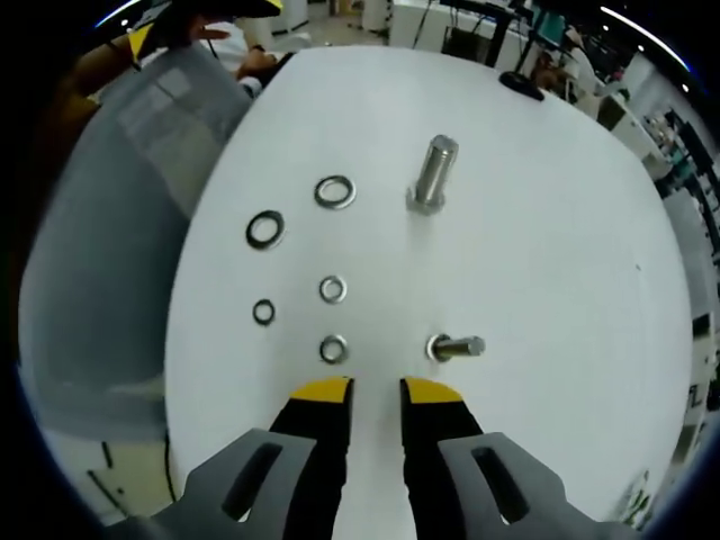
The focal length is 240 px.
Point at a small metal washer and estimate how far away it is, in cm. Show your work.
Position in the image: (335, 205)
Edges: (314, 192), (356, 192)
Apparent size = 356 − 314 = 42 px
Actual size ≈ 3.5 cm
Distance from the camera = focal length × actual size / apparent size = 240 × 3.5 / 42 = 20.0 cm
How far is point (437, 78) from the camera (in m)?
0.28
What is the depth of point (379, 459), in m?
0.13
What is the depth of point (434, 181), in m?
0.16
